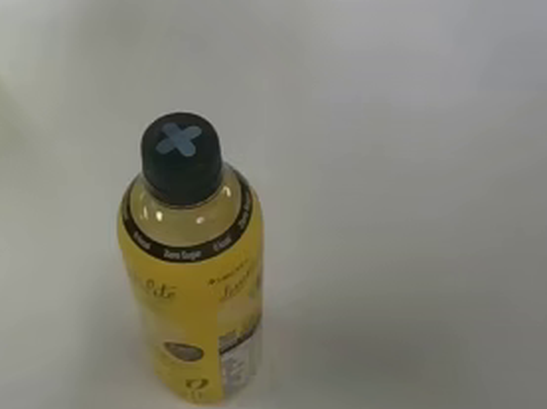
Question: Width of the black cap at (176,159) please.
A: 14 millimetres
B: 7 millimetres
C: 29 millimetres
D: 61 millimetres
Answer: C

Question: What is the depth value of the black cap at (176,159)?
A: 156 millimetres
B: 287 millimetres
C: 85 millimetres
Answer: B

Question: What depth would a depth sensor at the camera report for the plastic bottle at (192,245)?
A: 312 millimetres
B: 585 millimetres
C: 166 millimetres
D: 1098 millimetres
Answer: A

